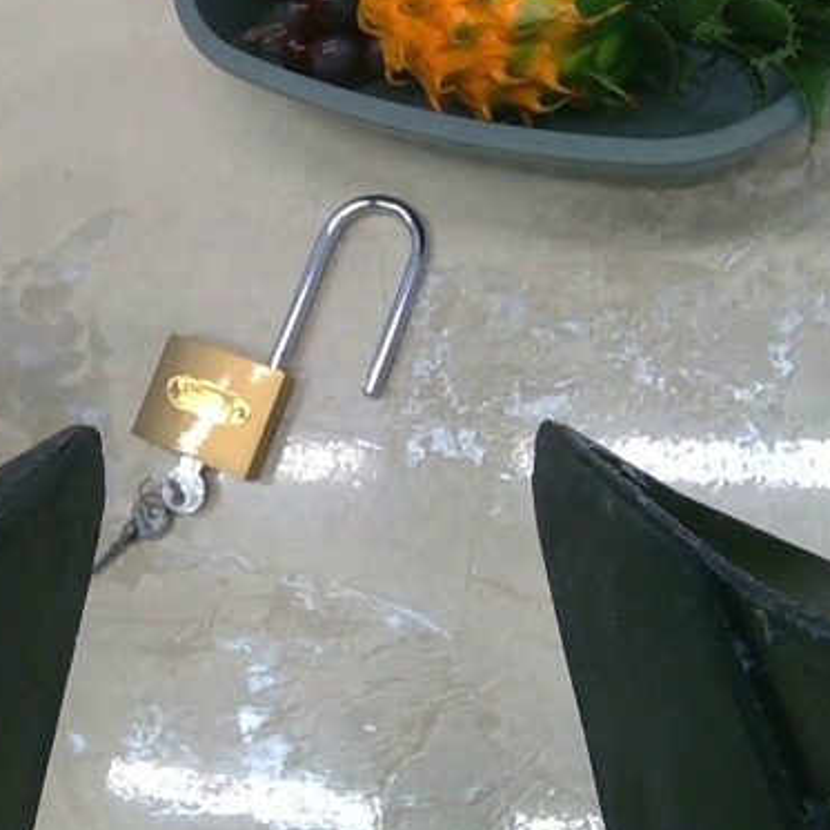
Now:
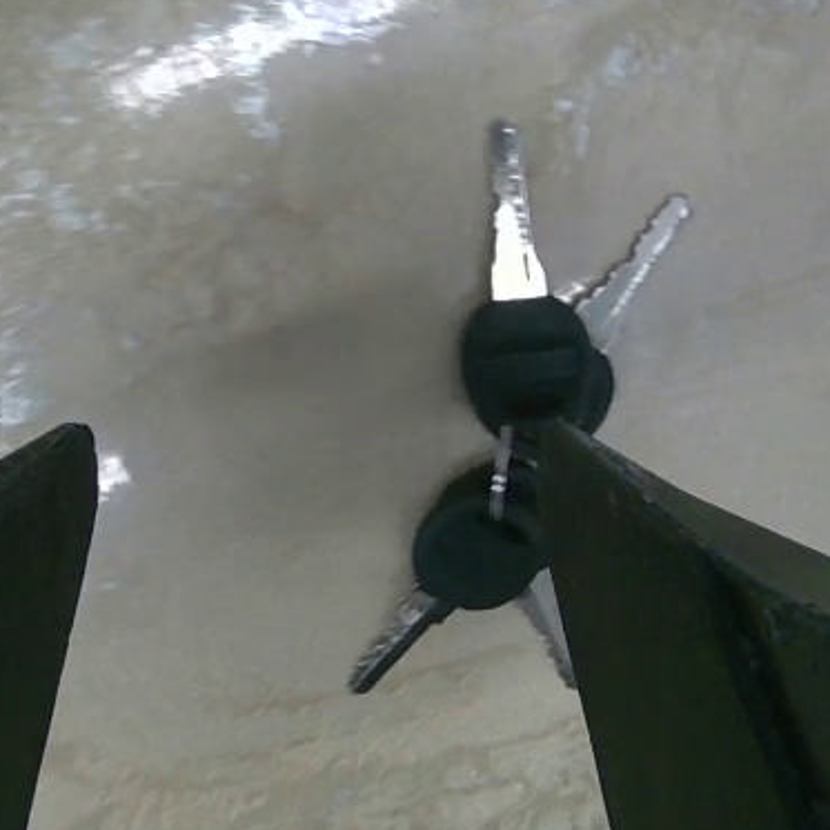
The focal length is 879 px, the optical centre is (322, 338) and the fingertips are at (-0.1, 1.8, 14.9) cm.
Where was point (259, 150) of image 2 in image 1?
[774, 373]
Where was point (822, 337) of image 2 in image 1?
out of view
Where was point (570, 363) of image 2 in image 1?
out of view
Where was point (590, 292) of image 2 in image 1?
out of view
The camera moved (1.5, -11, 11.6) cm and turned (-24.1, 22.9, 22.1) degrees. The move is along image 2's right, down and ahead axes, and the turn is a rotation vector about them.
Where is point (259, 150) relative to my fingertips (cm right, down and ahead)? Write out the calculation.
In image 1: (774, 373)
Lens distortion: small
Without the rotation = (774, 373) rotated by (24.1, -22.9, -22.1) degrees = (325, -102)
Disparity in y = -102 - 150 = -252 px
Pixels from centre = -102 - 338 = -440 px
Depth = (focal length * move down - pixels from centre * move ahead) / disparity = (879 * (-11) - (-440) * 11.6) / (-252) = (-9669 - (-5104)) / (-252) = -4565 / (-252) = 18.1 cm
Right of the camera = (x - centre x) * depth / focal length = (259 - 322) * 18.1 / 879 = -1.3 cm
Down from the camera = (y - centre y) * depth / focal length = (150 - 338) * 18.1 / 879 = -3.9 cm
Offset = (right, down, depth) - fingertips = (-1.3, -3.9, 18.1) - (-0.1, 1.8, 14.9) = (-1.2, -5.7, 3.2) cm
Would the fingertips close on that exact spot? no
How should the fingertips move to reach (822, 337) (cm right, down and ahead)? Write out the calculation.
In image 1: out of view, so can't triangulate
Depth: about 19.2 cm
Right of the camera = (x - centre x) * depth / focal length = (822 - 322) * 19.2 / 879 = 10.9 cm
Down from the camera = (y - centre y) * depth / focal length = (337 - 338) * 19.2 / 879 = 0.0 cm
Offset = (right, down, depth) - fingertips = (10.9, 0.0, 19.2) - (-0.1, 1.8, 14.9) = (11.0, -1.8, 4.3) cm
Would the fingertips close on that exact spot? no
